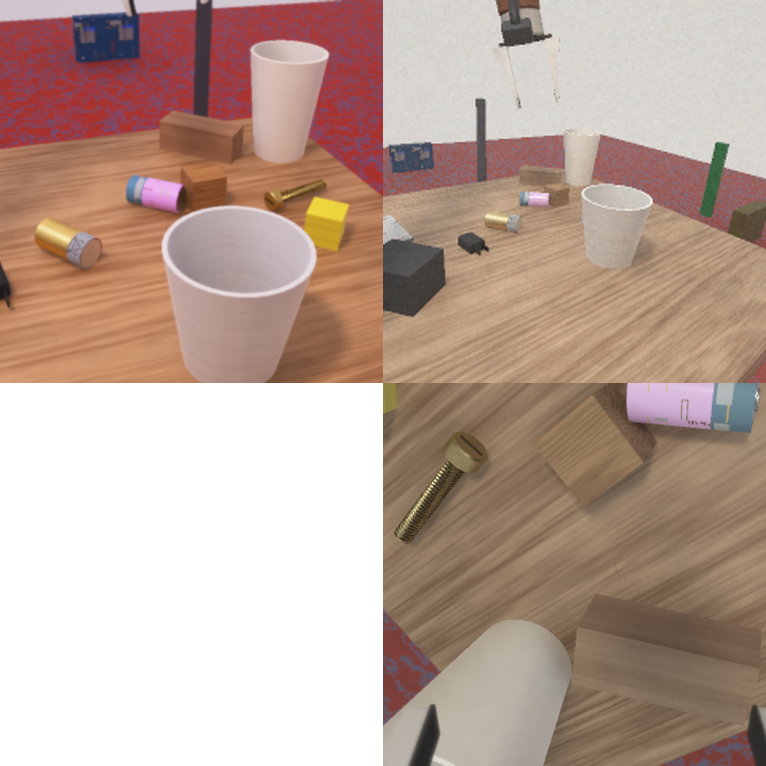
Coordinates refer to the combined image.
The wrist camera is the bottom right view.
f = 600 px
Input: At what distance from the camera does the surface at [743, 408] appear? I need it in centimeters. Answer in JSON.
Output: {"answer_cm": 22.5}
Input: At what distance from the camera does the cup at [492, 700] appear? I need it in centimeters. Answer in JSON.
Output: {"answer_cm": 26.6}
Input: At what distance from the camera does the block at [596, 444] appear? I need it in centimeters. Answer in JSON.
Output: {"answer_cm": 24.2}
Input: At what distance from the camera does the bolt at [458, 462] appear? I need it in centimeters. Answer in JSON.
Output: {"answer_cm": 27.9}
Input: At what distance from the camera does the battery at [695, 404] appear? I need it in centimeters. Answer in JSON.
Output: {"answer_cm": 23.0}
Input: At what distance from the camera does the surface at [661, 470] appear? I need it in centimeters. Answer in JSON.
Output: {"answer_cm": 27.3}
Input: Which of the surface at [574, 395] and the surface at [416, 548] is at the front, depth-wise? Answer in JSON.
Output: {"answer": "surface at [574, 395]"}
